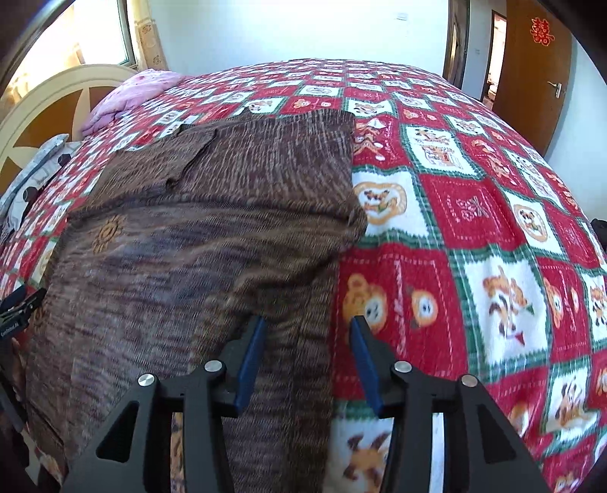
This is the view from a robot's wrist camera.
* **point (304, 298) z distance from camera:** 0.126 meters
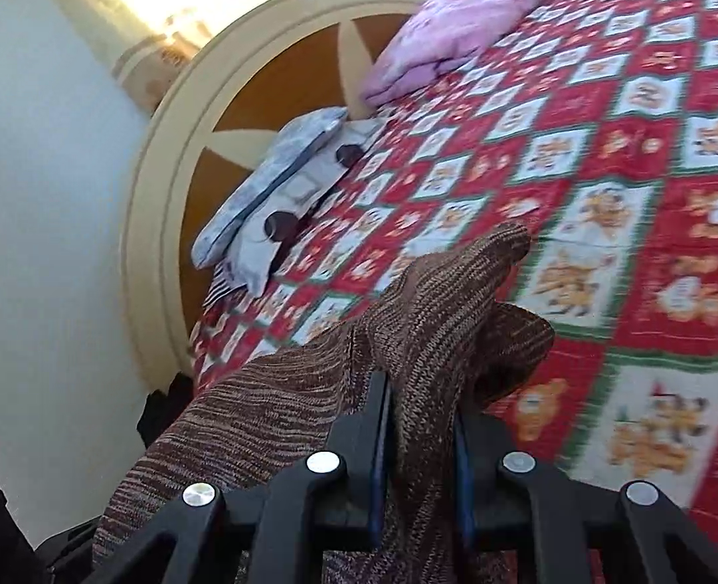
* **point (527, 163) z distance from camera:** 0.404 meters
